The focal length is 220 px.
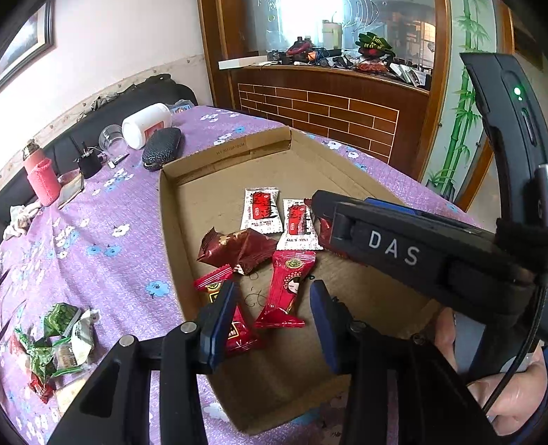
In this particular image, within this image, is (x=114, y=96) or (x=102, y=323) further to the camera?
(x=114, y=96)

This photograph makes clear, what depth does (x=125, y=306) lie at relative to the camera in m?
0.158

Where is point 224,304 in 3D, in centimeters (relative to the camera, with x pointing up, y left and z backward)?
(-4.0, 2.4, -9.8)

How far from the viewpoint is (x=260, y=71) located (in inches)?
36.92

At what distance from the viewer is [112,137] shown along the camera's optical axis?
39.0cm

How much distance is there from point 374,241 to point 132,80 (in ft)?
5.939

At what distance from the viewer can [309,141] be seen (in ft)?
0.953

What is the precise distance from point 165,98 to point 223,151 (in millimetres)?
1339

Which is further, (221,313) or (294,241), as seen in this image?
(294,241)

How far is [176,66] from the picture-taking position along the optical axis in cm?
124.5

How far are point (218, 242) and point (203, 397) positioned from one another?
122mm

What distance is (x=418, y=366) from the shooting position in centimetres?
4.8

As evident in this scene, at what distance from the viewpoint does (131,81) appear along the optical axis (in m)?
1.068

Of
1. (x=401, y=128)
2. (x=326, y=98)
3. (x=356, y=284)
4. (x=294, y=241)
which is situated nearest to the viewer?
(x=356, y=284)

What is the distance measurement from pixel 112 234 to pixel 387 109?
0.889 m

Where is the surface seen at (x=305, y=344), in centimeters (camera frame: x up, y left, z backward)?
(-8.6, -2.3, -13.5)

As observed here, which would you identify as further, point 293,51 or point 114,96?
point 114,96

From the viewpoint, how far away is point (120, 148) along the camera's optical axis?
1.353 feet

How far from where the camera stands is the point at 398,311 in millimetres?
143

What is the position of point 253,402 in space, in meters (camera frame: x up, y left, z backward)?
(-0.119, 0.014, -0.105)

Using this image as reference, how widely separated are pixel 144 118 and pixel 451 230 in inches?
21.05

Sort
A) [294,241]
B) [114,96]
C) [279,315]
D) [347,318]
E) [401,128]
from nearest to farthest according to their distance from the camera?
[347,318], [279,315], [294,241], [401,128], [114,96]

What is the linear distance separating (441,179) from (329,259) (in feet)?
3.108
